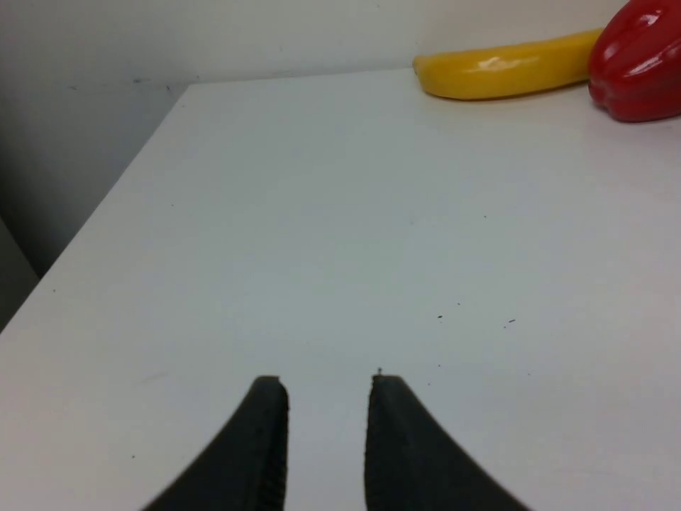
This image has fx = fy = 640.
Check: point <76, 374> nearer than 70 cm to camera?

Yep

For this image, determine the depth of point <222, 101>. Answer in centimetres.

54.6 cm

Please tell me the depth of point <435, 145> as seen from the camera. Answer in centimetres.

44.6 cm

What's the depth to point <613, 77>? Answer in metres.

0.414 m

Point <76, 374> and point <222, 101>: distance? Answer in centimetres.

29.6 cm

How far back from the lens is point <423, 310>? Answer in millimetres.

327 mm

